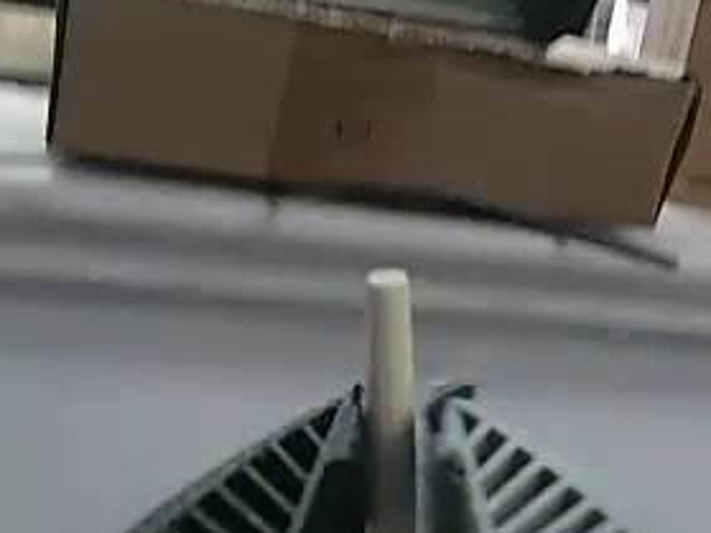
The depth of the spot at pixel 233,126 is 33 centimeters.
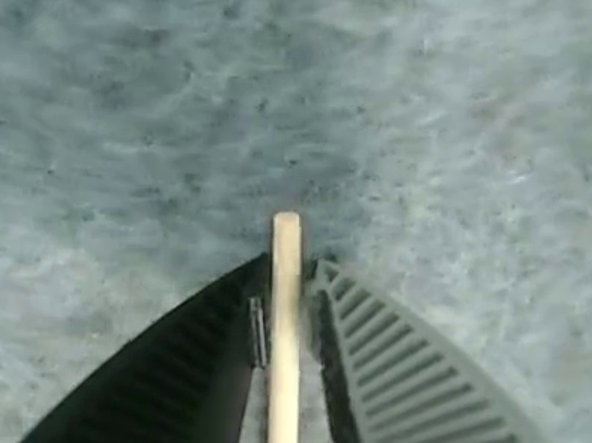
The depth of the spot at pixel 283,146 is 11 centimeters.
